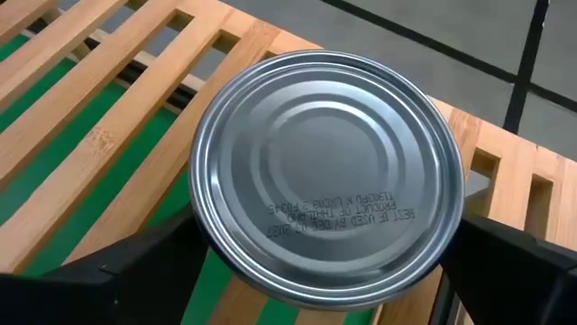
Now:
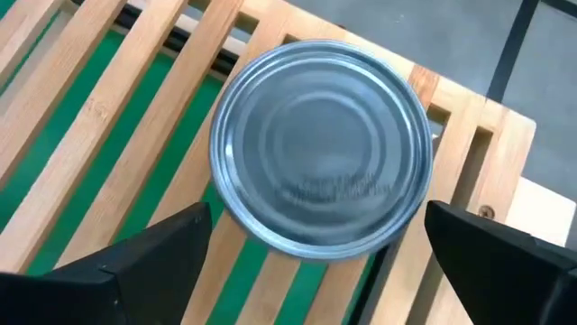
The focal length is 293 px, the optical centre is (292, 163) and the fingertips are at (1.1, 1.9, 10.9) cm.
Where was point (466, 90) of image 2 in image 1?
[512, 135]
